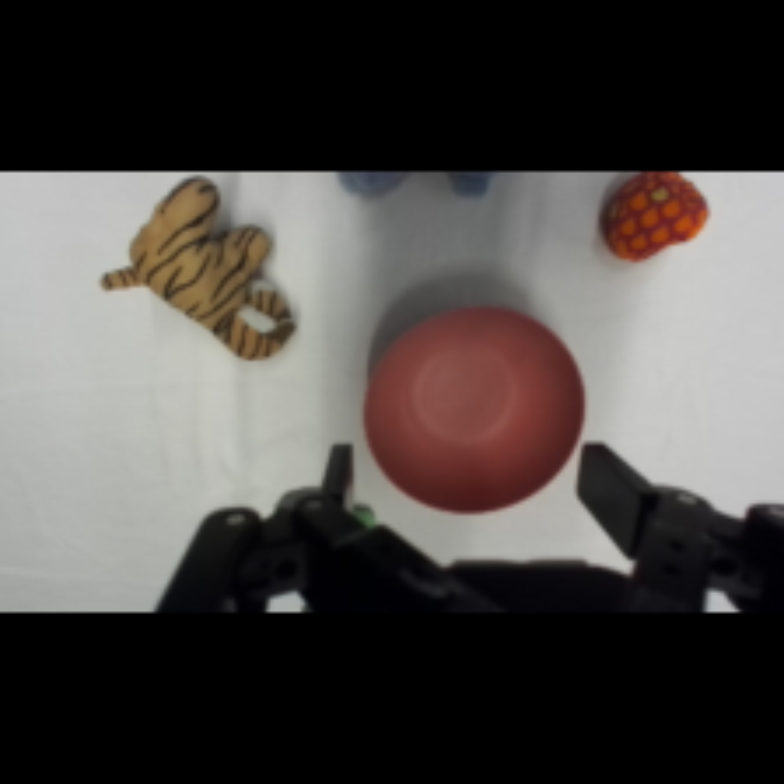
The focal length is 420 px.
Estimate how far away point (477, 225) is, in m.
0.351
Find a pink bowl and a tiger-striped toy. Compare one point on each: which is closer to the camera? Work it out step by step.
Pink bowl: pixel (474, 411), depth ≈ 39.0 cm
Tiger-striped toy: pixel (208, 278), depth ≈ 30.4 cm
Depths: 30.4 < 39.0
Closer: tiger-striped toy
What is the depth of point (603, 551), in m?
0.439
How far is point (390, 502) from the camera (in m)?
0.427
